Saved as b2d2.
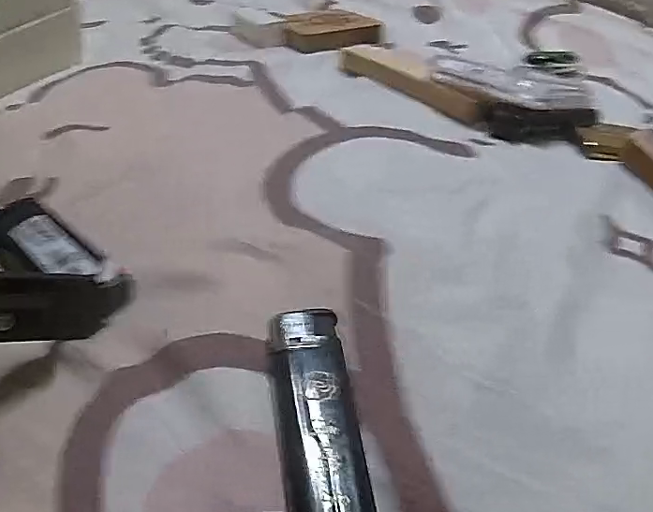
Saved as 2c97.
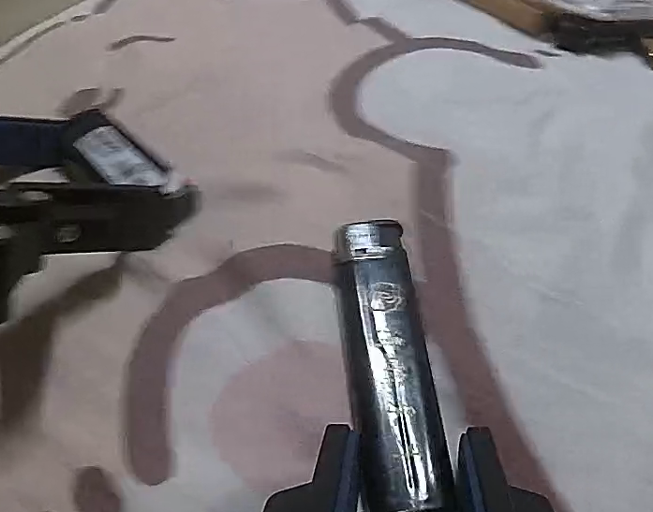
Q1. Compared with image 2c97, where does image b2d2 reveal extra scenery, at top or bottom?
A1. Top.

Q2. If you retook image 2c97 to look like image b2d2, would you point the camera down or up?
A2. Up.

